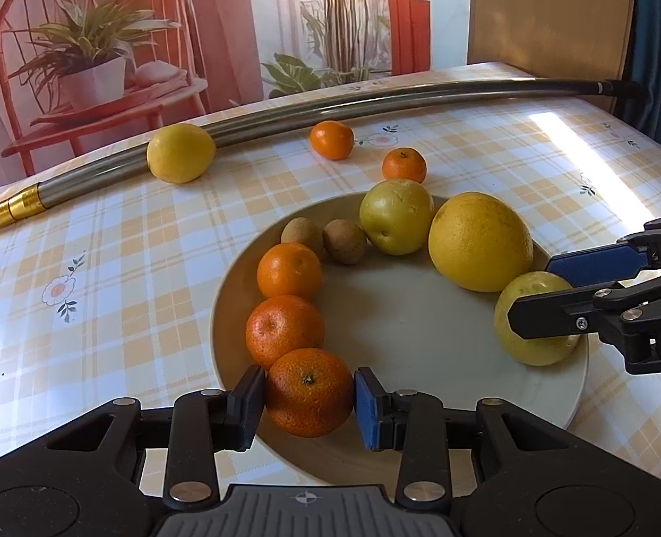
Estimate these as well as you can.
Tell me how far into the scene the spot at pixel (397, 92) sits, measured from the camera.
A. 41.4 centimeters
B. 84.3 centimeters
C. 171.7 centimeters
A. 41.4 centimeters
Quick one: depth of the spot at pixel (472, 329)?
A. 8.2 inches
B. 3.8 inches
A. 8.2 inches
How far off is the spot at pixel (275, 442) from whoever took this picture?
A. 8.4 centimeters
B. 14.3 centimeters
B. 14.3 centimeters
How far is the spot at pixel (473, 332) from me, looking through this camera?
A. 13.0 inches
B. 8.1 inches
B. 8.1 inches
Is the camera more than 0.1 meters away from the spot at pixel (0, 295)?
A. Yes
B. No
A. Yes
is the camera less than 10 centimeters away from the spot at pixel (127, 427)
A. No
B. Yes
B. Yes
